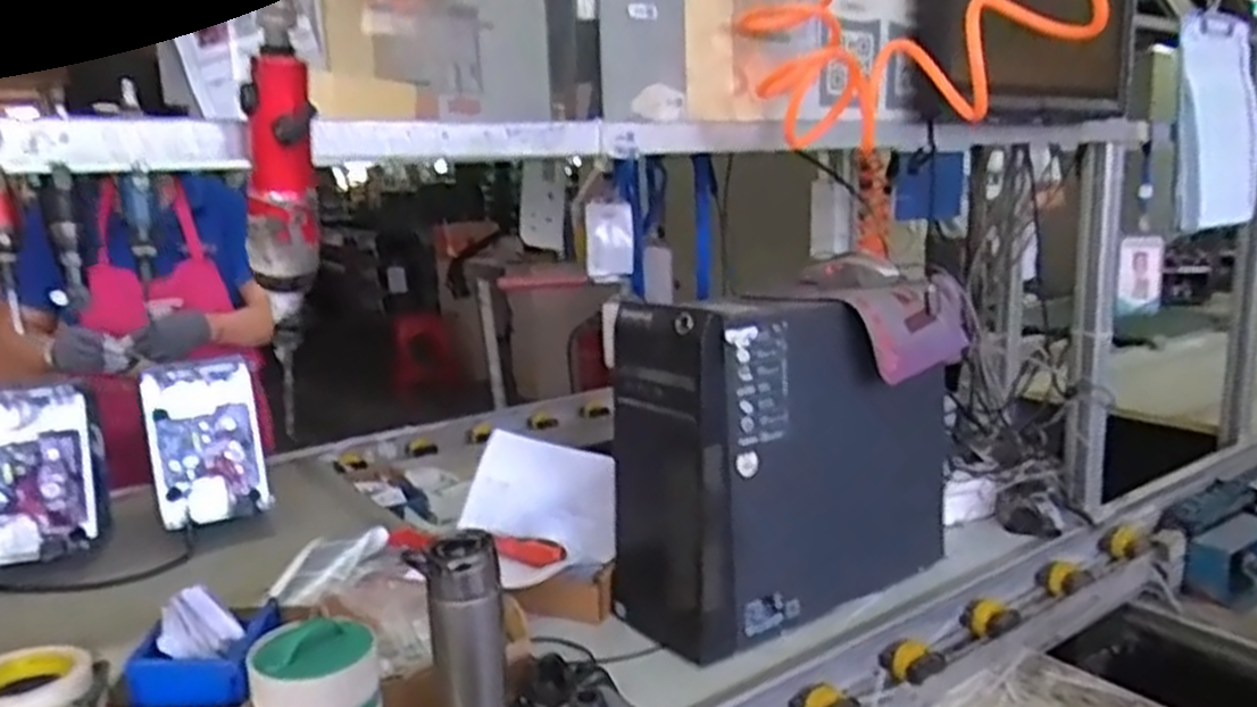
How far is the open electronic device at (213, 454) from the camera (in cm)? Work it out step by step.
Opposite edges: (188, 361), (215, 523)
True size parallel to the image plane ≈ 25.3 cm
Size in the image = √((215 - 188)² + (523 - 361)²) = 164 px
Focal length ≈ 910 px
Distance = focal length × true size / size in the image = 910 × 25.3 / 164 = 140.4 cm
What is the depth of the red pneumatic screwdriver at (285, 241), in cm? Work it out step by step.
Opposite edges: (273, 45), (292, 437)
True size parallel to the image plane ≈ 24.6 cm
Size in the image = √((292 - 273)² + (437 - 45)²) = 392 px
Distance = focal length × true size / size in the image = 910 × 24.6 / 392 = 57.1 cm
